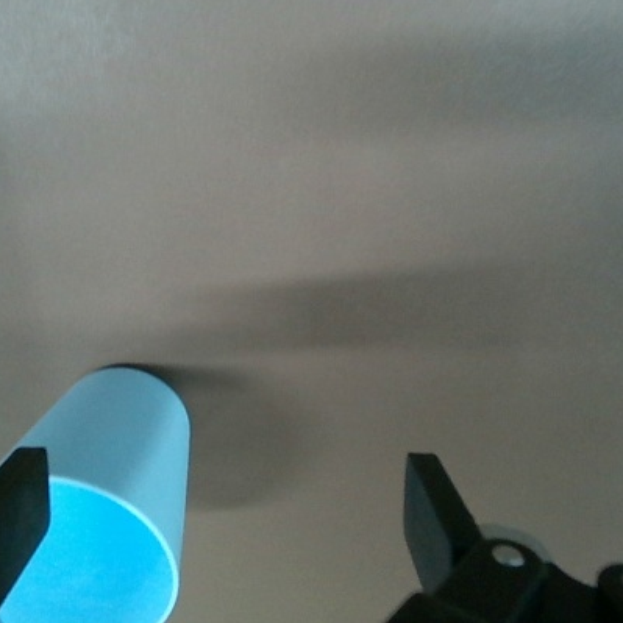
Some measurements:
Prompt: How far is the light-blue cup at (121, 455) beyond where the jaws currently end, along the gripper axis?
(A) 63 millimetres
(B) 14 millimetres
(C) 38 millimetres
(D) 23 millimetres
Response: C

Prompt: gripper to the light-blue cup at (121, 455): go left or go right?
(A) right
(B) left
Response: B

